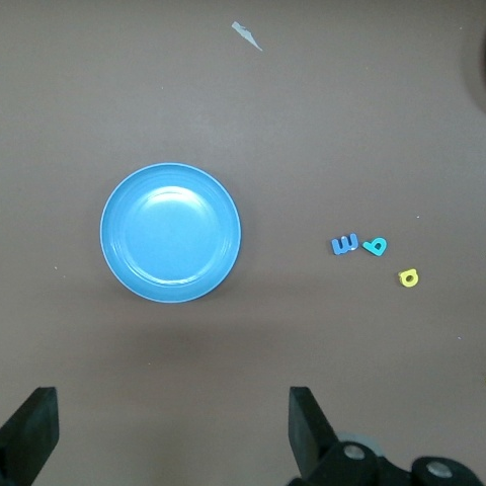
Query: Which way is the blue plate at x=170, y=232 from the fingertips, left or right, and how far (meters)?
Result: 0.03m left.
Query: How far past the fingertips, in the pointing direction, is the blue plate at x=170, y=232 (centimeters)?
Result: 41cm.
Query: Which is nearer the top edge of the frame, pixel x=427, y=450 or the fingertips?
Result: The fingertips.
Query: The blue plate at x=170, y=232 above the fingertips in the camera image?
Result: Yes.
